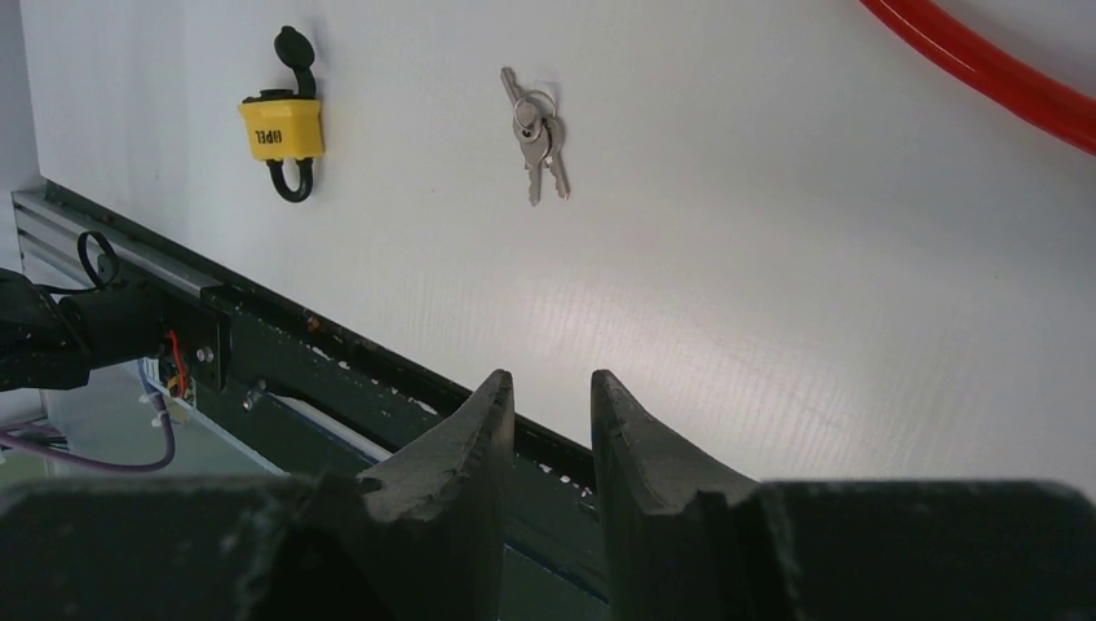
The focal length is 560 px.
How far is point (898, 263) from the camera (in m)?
0.21
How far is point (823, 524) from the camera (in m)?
0.03
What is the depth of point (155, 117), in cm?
44.5
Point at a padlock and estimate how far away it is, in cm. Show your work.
Location: (279, 113)
Edges: (244, 119), (320, 110)
Size in pixels = sqrt((320 - 244)^2 + (119 - 110)^2) = 77 px
Actual size ≈ 4.7 cm
Distance from the camera = focal length * actual size / size in pixels = 560 * 4.7 / 77 = 34.2 cm
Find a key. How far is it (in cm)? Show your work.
Location: (553, 126)
Edges: (551, 117), (559, 196)
Size in pixels = sqrt((559 - 551)^2 + (196 - 117)^2) = 79 px
Actual size ≈ 3.7 cm
Distance from the camera = focal length * actual size / size in pixels = 560 * 3.7 / 79 = 26.2 cm
